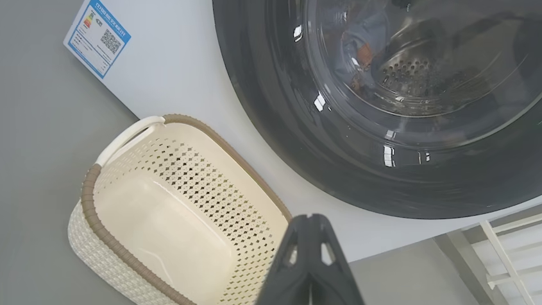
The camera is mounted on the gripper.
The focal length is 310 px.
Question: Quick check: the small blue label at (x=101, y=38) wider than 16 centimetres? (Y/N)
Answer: N

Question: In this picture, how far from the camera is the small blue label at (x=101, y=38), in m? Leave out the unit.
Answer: 0.426

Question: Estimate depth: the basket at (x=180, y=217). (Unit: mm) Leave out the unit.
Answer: 514

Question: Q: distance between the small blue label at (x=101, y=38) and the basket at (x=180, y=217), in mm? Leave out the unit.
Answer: 290

